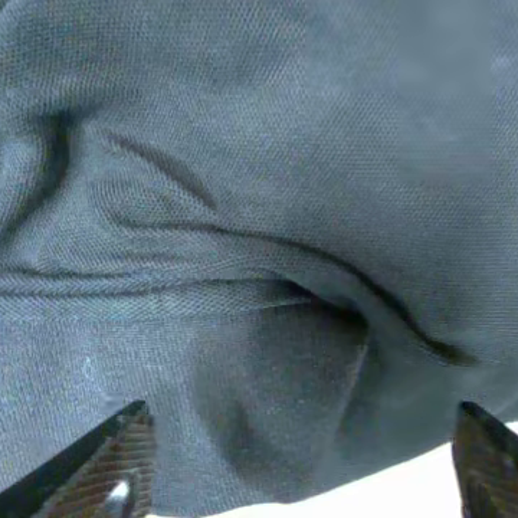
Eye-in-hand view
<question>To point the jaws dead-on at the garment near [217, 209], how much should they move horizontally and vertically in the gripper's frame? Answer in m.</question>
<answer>0.022 m to the left, 0.032 m up.</answer>
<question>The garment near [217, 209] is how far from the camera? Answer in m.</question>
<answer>0.118 m.</answer>
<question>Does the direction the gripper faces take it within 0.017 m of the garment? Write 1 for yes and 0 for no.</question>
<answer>0</answer>
